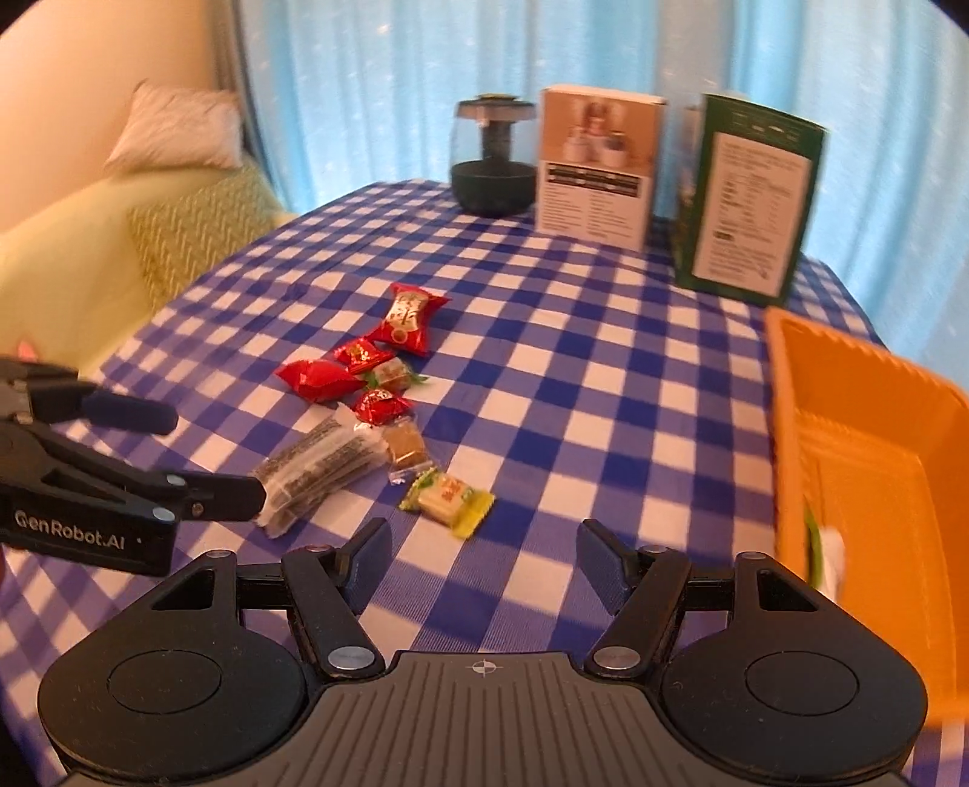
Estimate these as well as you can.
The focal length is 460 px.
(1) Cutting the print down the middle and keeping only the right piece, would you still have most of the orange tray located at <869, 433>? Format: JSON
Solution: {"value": "yes"}
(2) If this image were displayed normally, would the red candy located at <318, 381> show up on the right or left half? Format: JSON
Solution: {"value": "left"}
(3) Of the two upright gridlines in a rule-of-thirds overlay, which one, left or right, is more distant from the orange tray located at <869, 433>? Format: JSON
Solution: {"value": "left"}
